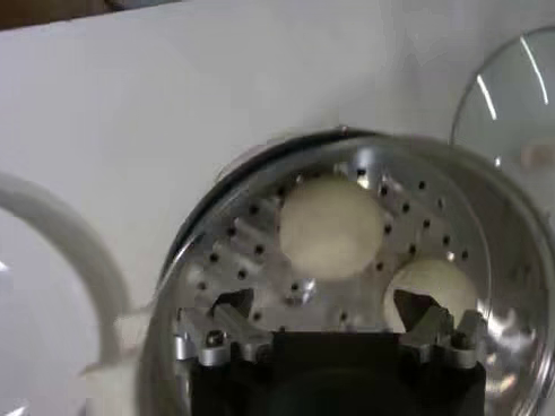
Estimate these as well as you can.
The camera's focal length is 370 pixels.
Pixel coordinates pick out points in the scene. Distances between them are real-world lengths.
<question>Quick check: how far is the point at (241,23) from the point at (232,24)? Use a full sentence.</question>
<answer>The direct distance between the point at (241,23) and the point at (232,24) works out to 9 mm.</answer>
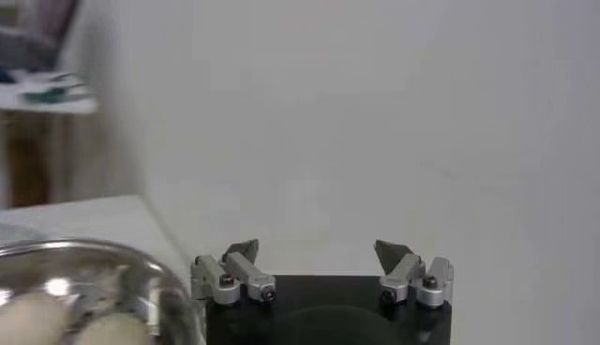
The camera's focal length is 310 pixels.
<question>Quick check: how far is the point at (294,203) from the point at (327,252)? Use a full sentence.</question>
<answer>The direct distance between the point at (294,203) and the point at (327,252) works out to 89 mm.</answer>
